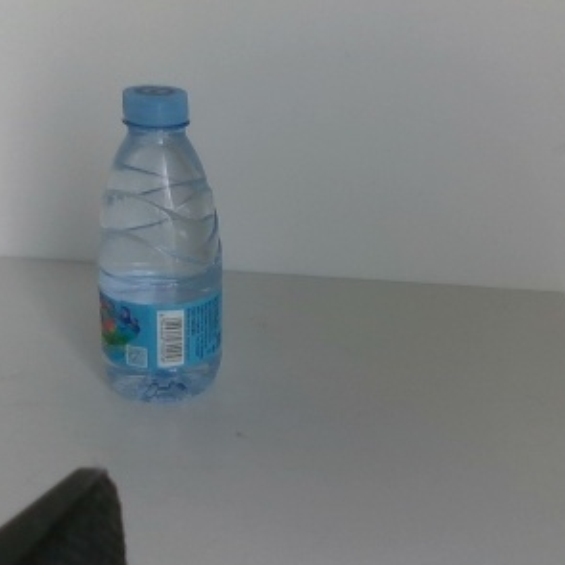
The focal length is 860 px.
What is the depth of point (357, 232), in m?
0.67
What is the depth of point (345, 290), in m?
0.66
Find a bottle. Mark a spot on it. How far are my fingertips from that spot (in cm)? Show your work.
Where the fingertips would meet: at (393, 524), depth ~ 11.9 cm
Bottle: at (159, 248), depth ~ 46.2 cm
Forward = object depth - fingertip depth = 46.2 - 11.9 = 34.3 cm
Right of the fingertips ~ -10.5 cm
Down from the fingertips ~ -5.6 cm
Total distance = sqrt(forward**2 + right**2 + down**2) = sqrt(34.3**2 + (-10.5)**2 + (-5.6)**2) = 36.3 cm
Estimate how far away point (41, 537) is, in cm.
9.3
